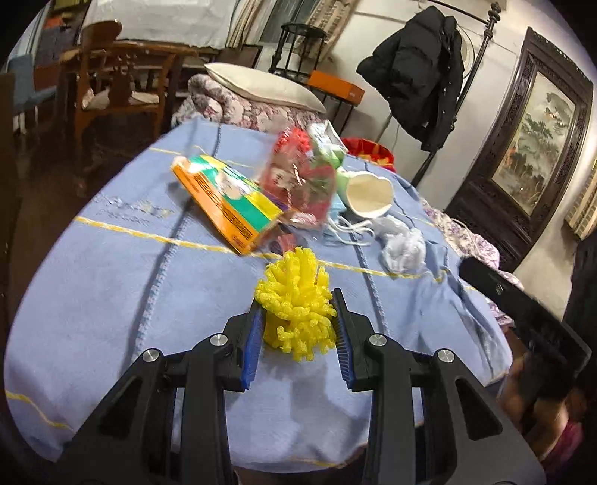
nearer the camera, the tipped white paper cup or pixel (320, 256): pixel (320, 256)
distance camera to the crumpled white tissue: 212 millimeters
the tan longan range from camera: not in this picture
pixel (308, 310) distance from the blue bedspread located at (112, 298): 116 millimeters
